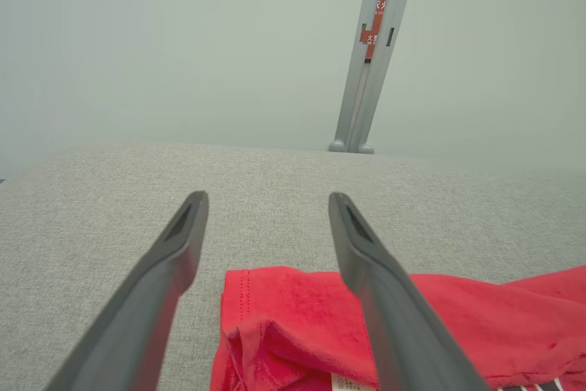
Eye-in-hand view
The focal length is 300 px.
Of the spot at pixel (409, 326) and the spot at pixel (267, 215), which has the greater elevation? the spot at pixel (409, 326)
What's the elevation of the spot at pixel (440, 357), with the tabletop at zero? 144 mm
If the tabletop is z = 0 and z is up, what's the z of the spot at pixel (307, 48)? 67 mm
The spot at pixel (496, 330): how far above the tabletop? 17 mm
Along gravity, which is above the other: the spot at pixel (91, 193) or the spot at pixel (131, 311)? the spot at pixel (131, 311)
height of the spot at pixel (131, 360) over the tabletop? 140 mm
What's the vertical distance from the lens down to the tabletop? 200 mm
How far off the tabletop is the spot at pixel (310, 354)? 39 mm
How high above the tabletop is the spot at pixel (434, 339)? 144 mm
